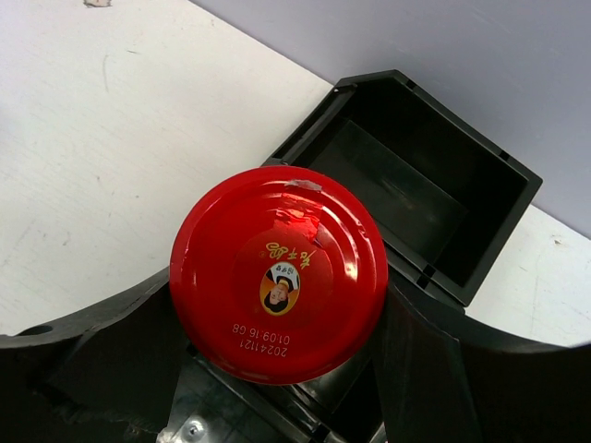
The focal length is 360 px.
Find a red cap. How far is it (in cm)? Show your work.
Location: (280, 265)
Endpoints: (245, 173), (313, 378)
Span in pixels = sqrt((313 - 245)^2 + (378 - 173)^2) = 216 px
Actual span: about 6.5 cm
Depth = focal length * actual span / span in pixels = 360 * 6.5 / 216 = 10.8 cm
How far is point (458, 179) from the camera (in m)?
0.32
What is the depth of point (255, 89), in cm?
35.2
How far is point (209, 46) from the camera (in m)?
0.36
